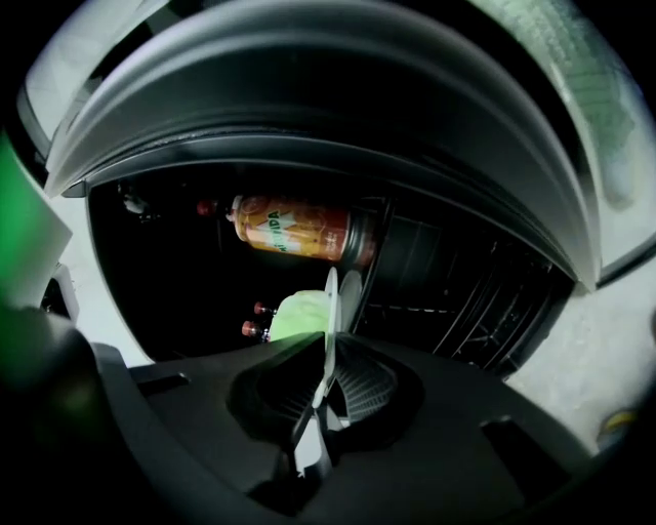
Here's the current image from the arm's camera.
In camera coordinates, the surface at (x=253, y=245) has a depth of 150 millimetres.
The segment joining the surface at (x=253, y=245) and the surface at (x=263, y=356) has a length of 115 millimetres.
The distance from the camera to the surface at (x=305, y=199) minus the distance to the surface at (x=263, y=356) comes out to 72 millimetres.
